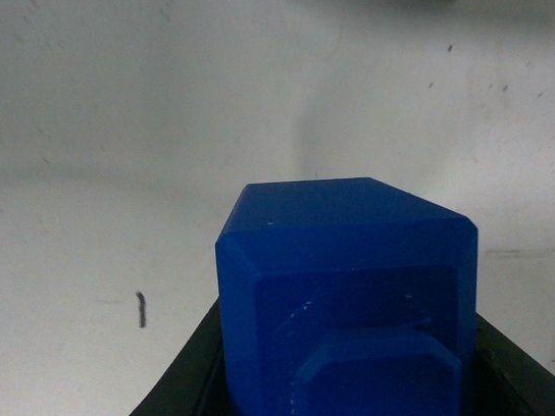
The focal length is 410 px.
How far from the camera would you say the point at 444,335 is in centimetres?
6.6

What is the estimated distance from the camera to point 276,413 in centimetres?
6.6

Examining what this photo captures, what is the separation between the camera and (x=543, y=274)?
0.176 metres

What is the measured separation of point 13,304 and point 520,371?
182 millimetres

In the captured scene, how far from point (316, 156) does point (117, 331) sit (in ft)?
0.366

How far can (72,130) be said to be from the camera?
165 mm

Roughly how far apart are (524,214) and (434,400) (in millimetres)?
145

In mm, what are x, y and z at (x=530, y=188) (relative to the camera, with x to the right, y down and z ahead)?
(110, -9, 174)

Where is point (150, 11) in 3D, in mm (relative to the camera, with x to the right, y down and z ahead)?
(-51, -80, 163)

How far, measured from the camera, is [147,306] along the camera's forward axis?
17.2 cm

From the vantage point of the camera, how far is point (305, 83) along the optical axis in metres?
0.168

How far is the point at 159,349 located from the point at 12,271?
0.225ft

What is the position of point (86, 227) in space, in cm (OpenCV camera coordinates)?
(-7.9, 0.8, 16.8)

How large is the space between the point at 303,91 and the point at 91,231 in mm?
105

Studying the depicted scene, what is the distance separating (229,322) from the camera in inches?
2.75

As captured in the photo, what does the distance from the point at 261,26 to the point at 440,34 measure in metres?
0.076

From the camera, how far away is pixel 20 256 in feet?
0.552

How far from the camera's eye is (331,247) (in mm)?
64
